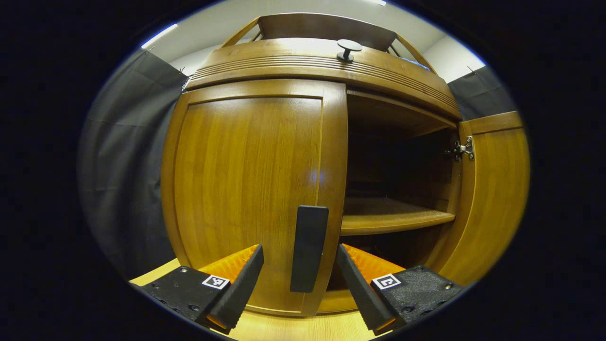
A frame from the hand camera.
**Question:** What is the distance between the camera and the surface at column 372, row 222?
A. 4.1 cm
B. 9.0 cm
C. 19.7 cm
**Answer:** C. 19.7 cm

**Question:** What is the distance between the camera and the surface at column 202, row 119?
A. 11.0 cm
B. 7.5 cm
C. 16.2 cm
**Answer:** C. 16.2 cm

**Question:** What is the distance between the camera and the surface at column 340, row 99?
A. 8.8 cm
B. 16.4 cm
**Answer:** B. 16.4 cm

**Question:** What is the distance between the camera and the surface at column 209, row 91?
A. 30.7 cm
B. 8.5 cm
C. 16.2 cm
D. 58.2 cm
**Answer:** C. 16.2 cm

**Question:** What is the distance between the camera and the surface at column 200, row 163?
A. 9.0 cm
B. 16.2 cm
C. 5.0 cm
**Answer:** B. 16.2 cm

